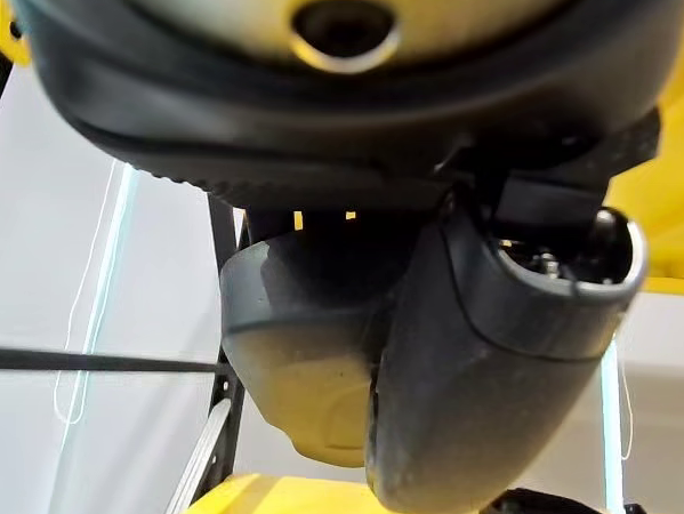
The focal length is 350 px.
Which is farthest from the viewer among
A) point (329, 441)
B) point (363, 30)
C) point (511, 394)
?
point (329, 441)

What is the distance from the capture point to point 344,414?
0.12 m

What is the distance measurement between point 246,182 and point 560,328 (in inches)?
2.63

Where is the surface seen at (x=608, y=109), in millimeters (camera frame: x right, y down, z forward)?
(43, -24, 55)

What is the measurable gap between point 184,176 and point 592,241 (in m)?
0.08

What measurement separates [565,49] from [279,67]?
40mm

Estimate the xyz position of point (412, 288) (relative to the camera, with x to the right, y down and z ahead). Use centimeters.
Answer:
(1.6, 0.7, 7.9)

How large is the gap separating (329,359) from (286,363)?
0.01 meters

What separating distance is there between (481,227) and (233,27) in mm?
50

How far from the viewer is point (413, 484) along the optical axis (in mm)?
96

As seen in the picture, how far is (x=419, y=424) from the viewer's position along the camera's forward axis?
84mm

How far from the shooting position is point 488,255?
0.06 m

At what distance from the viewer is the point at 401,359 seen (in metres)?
0.08

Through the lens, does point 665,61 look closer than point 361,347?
Yes

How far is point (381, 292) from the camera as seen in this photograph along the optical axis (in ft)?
0.29

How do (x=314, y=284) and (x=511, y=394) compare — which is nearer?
(x=511, y=394)

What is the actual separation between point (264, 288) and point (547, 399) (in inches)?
3.10

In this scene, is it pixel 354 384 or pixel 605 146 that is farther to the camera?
pixel 354 384

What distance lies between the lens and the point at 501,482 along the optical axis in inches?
3.55

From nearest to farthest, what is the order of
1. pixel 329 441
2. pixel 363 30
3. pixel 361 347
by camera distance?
pixel 363 30 → pixel 361 347 → pixel 329 441

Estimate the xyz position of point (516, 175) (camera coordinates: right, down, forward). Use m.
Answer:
(0.032, -0.015, 0.062)

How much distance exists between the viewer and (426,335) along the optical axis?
0.07 m

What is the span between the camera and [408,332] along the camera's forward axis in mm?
80
